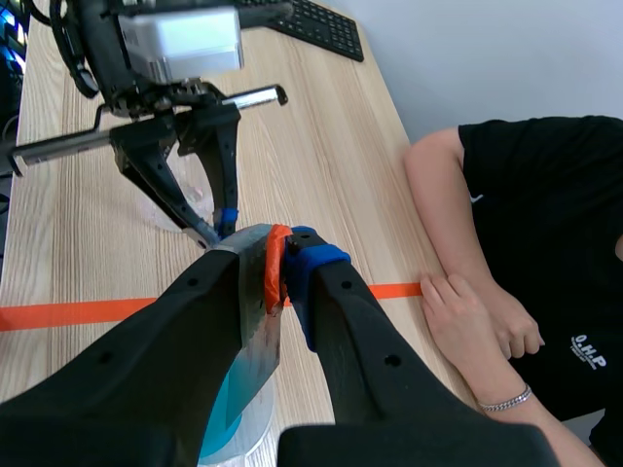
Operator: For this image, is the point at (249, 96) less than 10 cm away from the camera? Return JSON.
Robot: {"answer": false}
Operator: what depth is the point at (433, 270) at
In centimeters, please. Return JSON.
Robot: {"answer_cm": 58.6}
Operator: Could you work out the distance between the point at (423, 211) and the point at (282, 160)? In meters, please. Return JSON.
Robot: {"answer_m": 0.245}
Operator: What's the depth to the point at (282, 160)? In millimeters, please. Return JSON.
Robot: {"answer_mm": 542}
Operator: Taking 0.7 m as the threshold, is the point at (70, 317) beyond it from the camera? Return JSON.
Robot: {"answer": false}
